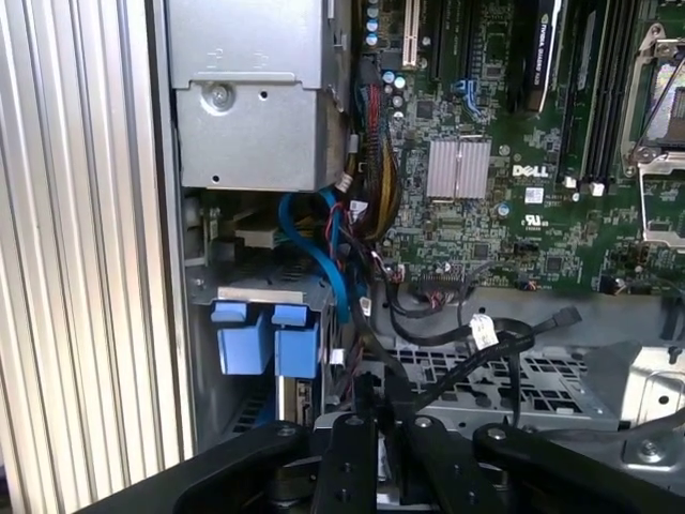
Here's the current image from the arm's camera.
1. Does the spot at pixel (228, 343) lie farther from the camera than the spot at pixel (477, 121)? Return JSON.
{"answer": false}
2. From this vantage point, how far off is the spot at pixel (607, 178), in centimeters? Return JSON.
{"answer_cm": 29.8}
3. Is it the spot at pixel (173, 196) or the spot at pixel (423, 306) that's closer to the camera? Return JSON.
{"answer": "spot at pixel (173, 196)"}
